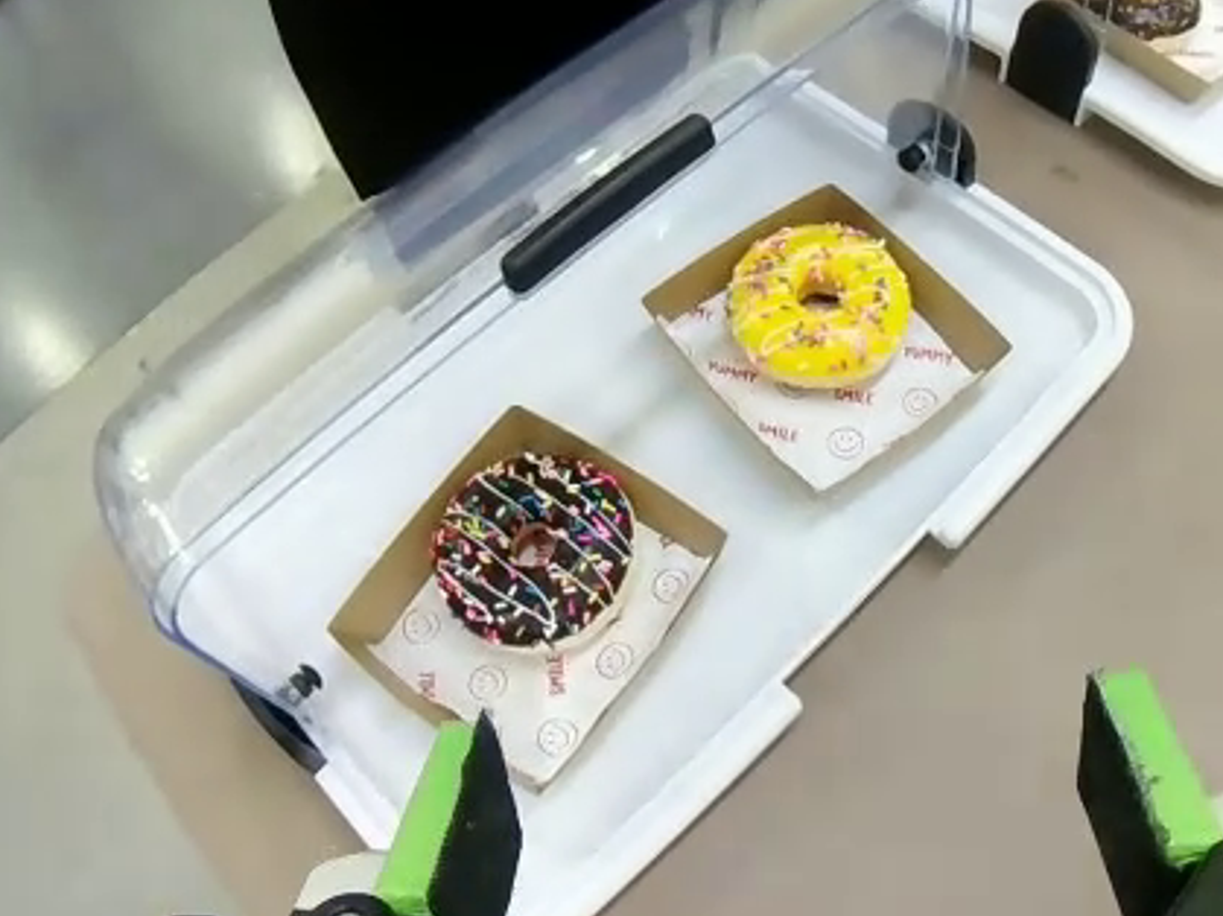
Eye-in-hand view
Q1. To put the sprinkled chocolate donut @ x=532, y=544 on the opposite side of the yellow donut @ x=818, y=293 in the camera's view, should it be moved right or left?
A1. right

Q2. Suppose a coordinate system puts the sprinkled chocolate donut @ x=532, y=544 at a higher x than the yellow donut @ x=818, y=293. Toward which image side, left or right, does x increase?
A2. left

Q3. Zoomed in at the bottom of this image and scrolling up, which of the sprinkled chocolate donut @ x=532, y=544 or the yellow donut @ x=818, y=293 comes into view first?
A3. the sprinkled chocolate donut

